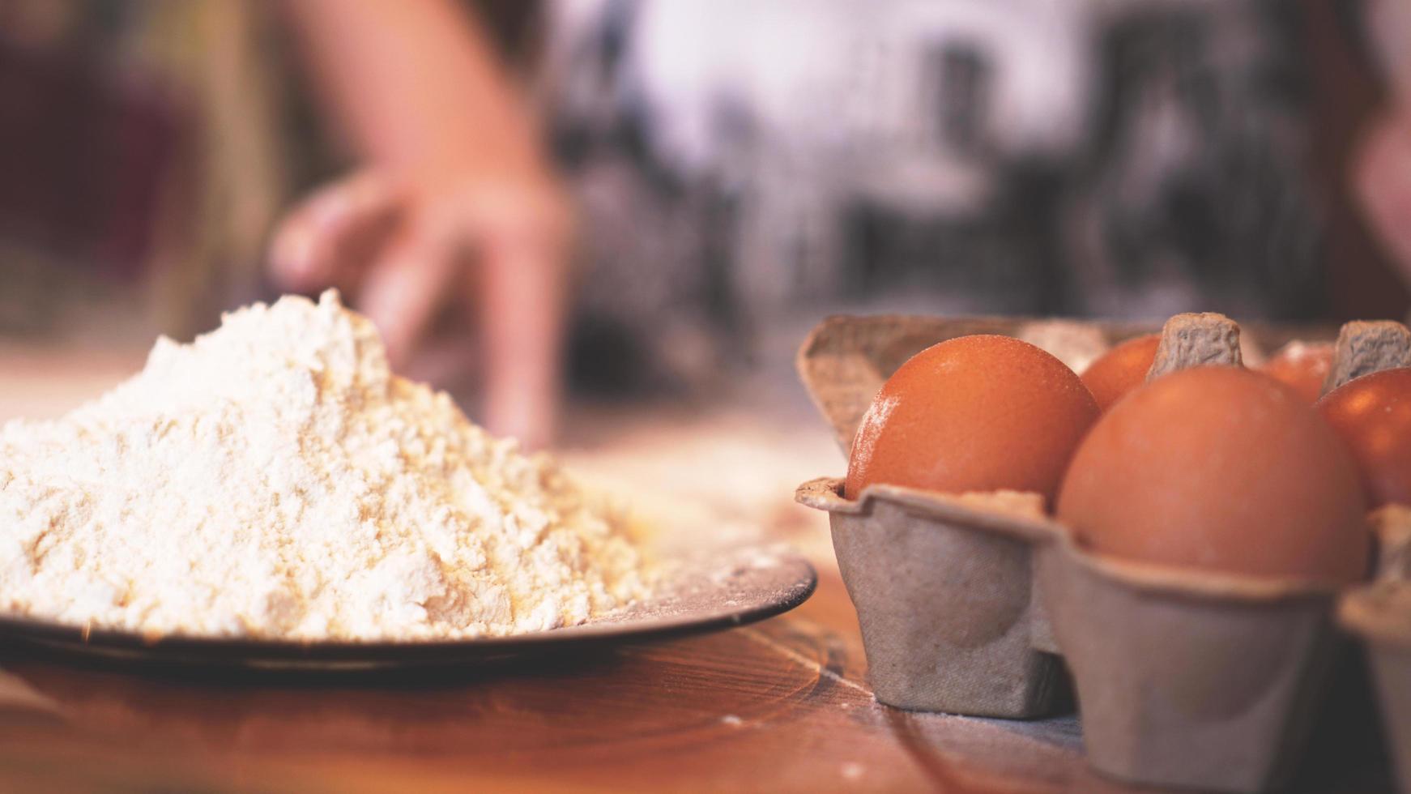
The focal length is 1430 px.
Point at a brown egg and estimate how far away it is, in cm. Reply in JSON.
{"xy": [1219, 480], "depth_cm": 21.5}
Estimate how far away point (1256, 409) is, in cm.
21.7
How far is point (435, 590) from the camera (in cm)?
25.0
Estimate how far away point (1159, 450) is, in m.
0.218
